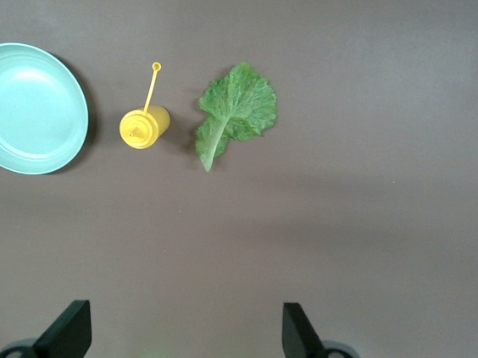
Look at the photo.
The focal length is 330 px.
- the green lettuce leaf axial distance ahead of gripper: 36.8 centimeters
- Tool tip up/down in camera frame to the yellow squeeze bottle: up
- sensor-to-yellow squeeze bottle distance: 39.1 centimeters
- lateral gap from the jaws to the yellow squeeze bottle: left: 6.9 centimeters
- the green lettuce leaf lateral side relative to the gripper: right
